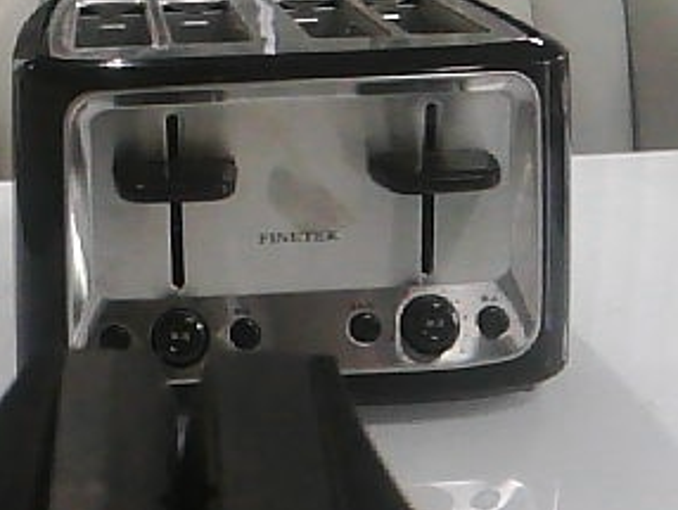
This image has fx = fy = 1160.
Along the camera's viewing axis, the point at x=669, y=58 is 59.9 inches out.
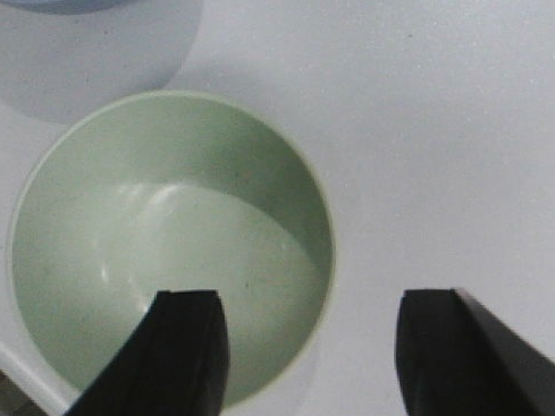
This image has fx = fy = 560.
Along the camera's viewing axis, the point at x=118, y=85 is 11.4 inches out.
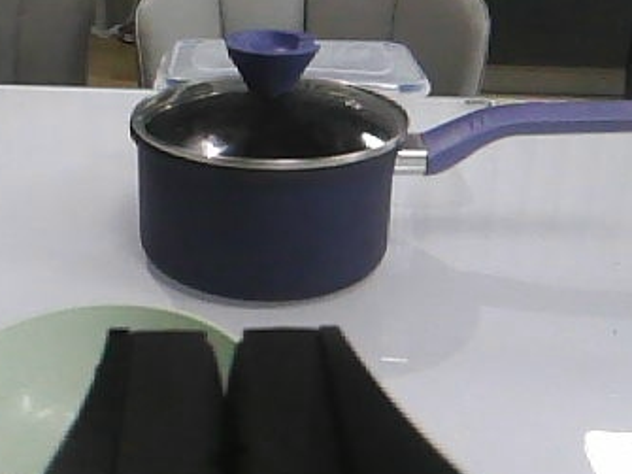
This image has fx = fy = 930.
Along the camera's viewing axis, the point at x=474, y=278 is 23.7 inches out.
